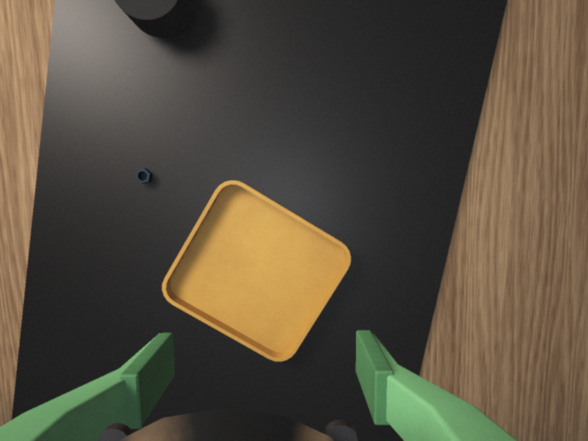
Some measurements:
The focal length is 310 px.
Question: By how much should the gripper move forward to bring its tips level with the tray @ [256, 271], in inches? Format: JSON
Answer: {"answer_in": 4.7}

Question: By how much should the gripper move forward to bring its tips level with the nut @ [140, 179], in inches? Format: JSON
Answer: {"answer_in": 4.6}

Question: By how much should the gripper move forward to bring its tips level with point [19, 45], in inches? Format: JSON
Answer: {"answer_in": 4.8}

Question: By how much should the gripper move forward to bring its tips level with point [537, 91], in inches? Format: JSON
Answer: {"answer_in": 4.9}

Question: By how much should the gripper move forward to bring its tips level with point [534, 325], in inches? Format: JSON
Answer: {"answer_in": 4.9}

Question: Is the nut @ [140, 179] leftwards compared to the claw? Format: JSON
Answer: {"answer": true}

